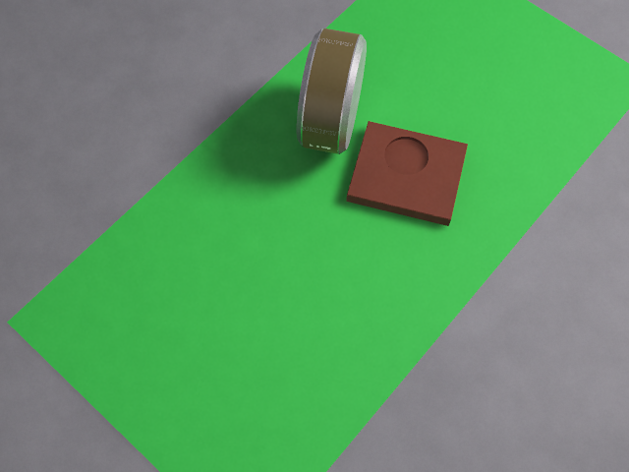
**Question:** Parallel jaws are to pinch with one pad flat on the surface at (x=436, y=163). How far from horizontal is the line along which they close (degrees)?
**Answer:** 90 deg

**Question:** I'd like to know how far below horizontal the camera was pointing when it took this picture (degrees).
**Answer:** 66 deg

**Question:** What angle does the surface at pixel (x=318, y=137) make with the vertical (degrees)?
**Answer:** 7 deg

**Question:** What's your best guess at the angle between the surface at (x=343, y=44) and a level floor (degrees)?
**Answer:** 15 deg

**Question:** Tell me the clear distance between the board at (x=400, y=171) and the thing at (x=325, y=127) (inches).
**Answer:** 0.4 inches

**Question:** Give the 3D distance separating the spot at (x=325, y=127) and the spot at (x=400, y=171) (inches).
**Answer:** 3.0 inches

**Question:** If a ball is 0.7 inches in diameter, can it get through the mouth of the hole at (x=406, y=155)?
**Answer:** yes

